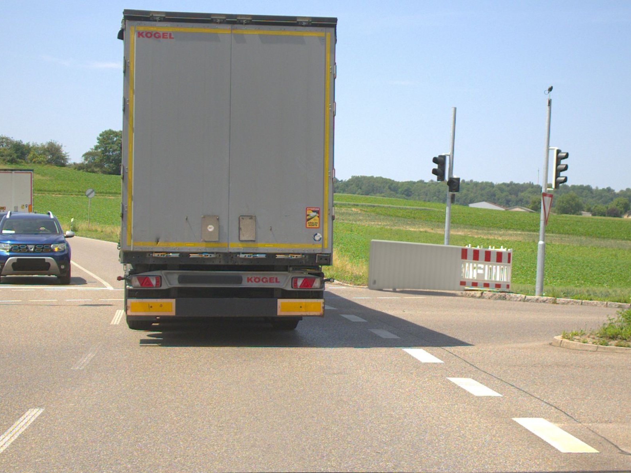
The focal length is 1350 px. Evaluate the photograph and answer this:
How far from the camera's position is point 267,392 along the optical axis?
484 inches

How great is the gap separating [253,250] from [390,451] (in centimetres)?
667

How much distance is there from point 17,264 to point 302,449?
22.1 m

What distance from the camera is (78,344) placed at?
16728 millimetres

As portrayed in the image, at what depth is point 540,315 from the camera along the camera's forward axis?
24.1 m

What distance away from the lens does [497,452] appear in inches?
362

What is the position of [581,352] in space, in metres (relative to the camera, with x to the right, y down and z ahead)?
(3.26, 1.41, 16.56)

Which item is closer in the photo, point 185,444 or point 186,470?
point 186,470

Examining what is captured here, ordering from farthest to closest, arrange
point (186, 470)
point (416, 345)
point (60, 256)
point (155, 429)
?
point (60, 256) > point (416, 345) > point (155, 429) > point (186, 470)

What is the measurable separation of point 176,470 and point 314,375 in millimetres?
5451

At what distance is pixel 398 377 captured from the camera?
1375cm

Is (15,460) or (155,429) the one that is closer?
(15,460)

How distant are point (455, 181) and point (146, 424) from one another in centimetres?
2143

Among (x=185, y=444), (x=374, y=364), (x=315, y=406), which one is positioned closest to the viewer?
(x=185, y=444)

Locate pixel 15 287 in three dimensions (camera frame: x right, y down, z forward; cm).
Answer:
(-646, 109, 2905)

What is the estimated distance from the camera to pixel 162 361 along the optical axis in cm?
1497

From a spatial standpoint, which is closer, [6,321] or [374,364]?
[374,364]

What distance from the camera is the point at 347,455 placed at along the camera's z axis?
8921mm

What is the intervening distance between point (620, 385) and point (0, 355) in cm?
683

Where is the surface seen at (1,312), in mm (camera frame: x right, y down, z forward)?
(-5097, 1229, 21963)

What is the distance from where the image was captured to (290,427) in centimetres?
1016

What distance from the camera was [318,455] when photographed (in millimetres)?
8938

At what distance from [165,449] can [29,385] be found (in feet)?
12.5
